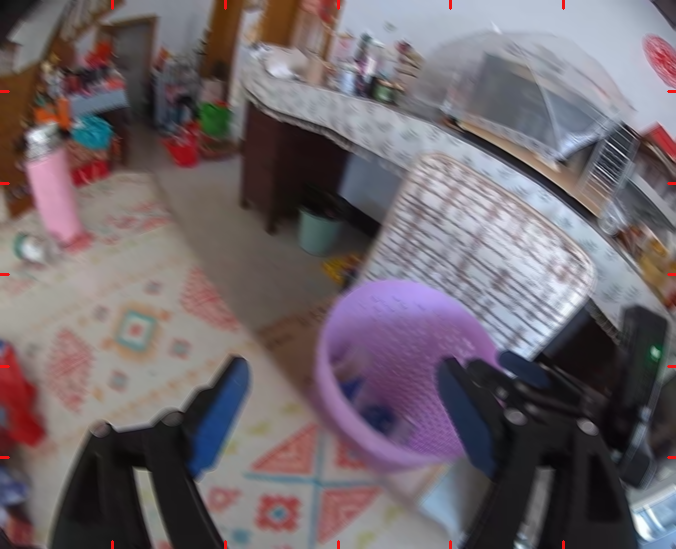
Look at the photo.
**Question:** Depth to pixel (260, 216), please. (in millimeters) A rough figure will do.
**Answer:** 1721

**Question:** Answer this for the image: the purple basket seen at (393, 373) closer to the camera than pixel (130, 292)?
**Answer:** Nope.

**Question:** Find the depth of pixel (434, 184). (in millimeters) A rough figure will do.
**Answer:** 486

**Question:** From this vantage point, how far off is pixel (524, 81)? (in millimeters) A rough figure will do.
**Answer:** 452

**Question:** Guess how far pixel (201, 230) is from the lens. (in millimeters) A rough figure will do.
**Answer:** 1517

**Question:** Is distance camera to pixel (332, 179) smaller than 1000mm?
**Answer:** Nope.

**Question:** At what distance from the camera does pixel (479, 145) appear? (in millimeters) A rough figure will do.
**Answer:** 682

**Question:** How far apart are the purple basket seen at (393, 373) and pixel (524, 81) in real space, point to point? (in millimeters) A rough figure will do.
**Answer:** 755

